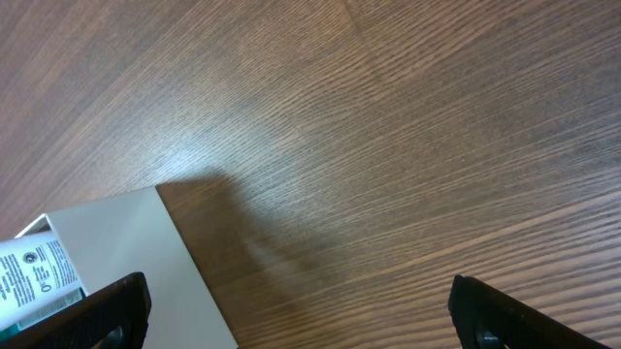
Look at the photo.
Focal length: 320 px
How far should you strafe to line up with the white Pantene tube? I need it in cm. Answer: Roughly 19.8 cm to the left for the white Pantene tube.
How far must the end effector move forward until its tips are level with the white Pantene tube? I need it in cm. Answer: Around 10.4 cm to go.
